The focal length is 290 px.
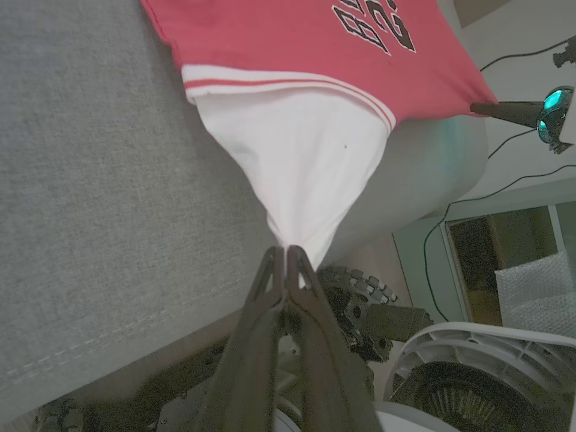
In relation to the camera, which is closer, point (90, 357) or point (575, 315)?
point (90, 357)

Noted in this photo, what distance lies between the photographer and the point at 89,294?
0.14 meters

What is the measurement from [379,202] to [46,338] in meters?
0.28

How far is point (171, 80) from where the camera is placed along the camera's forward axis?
6.52 inches

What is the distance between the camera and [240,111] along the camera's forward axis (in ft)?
0.53

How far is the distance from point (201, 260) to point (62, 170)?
0.271ft

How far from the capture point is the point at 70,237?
0.13 m

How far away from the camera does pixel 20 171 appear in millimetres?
119

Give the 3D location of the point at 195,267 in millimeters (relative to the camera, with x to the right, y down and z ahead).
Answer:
(-54, 30, 171)

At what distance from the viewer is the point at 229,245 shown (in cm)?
18.6

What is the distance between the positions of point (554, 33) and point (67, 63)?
43.26 inches

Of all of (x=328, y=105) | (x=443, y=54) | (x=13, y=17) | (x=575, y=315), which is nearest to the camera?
(x=13, y=17)

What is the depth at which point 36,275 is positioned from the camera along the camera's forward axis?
122mm

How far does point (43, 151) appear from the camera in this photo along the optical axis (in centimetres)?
12.5

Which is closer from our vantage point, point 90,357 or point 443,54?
point 90,357

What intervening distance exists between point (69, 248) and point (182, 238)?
0.05m

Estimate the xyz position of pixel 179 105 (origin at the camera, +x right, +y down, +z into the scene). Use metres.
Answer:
(-0.061, -0.063, 0.167)

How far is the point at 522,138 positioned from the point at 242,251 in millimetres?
892

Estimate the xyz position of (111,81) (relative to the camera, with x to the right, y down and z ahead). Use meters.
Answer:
(-0.088, -0.067, 0.145)

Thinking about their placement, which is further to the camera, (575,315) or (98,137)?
(575,315)

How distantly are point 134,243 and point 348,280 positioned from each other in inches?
17.35

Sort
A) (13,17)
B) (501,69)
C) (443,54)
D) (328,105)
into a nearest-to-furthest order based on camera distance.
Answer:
(13,17) < (328,105) < (443,54) < (501,69)

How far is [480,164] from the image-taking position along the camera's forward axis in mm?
567
